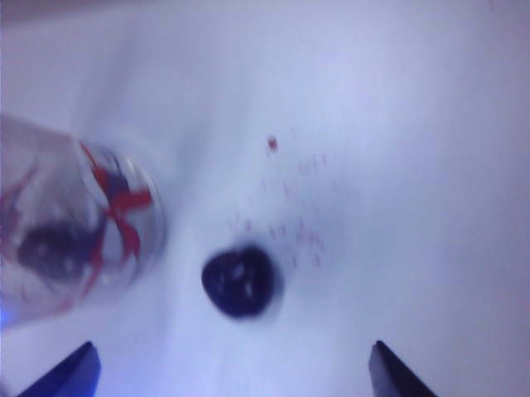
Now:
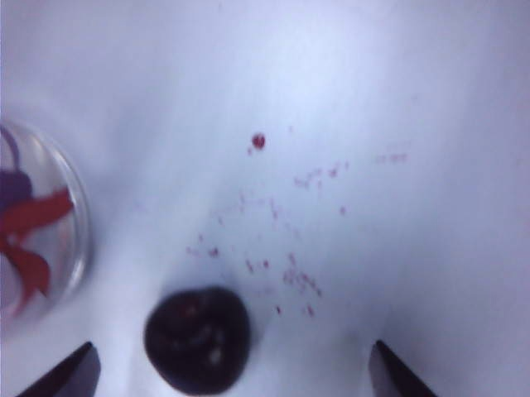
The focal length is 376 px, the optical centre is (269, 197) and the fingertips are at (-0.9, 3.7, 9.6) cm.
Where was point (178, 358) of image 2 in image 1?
[224, 288]
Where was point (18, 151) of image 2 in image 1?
[119, 165]
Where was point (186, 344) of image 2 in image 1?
[229, 279]
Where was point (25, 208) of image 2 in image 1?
[124, 197]
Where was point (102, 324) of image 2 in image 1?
[174, 281]
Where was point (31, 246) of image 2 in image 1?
[129, 222]
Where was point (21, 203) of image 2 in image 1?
[122, 194]
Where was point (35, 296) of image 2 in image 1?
[130, 256]
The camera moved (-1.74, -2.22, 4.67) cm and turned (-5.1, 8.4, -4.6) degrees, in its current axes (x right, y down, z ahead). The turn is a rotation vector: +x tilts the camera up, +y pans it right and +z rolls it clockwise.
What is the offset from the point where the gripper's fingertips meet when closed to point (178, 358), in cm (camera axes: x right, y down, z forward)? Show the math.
In image 1: (224, 288)
Lens distortion: small
With the camera's turn undone = (224, 288) rotated by (5.1, -8.4, 4.6) degrees = (162, 249)
Shift in y = 249 - 358 = -109 px
Pixels from centre = 249 - 197 = 52 px
Depth = (focal length × move down - pixels from centre × move ahead) / shift = (376 × (-2.22) - 52 × 4.67) / (-109) = (-834.72 - 242.84) / (-109) = -1077.56 / (-109) = 9.9 cm
Right of the camera = (x - centre x) × depth / focal length = (178 - 269) × 9.9 / 376 = -2.4 cm
Down from the camera = (y - centre y) × depth / focal length = (358 - 197) × 9.9 / 376 = 4.2 cm
Offset = (right, down, depth) - fingertips = (-2.4, 4.2, 9.9) - (-0.9, 3.7, 9.6) = (-1.5, 0.5, 0.3) cm
Between the fingers? yes
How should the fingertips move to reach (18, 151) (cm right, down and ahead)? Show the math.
In image 1: (119, 165)
Lens distortion: small
With the camera's turn undone = (119, 165) rotated by (5.1, -8.4, 4.6) degrees = (53, 112)
Shift in y = 112 - 151 = -39 px
Pixels from centre = 112 - 197 = -85 px
Depth = (focal length × move down - pixels from centre × move ahead) / shift = (376 × (-2.22) - (-85) × 4.67) / (-39) = (-834.72 - (-396.95)) / (-39) = -437.77 / (-39) = 11.2 cm
Right of the camera = (x - centre x) × depth / focal length = (18 - 269) × 11.2 / 376 = -7.5 cm
Down from the camera = (y - centre y) × depth / focal length = (151 - 197) × 11.2 / 376 = -1.4 cm
Offset = (right, down, depth) - fingertips = (-7.5, -1.4, 11.2) - (-0.9, 3.7, 9.6) = (-6.6, -5.1, 1.6) cm
Between the fingers? no
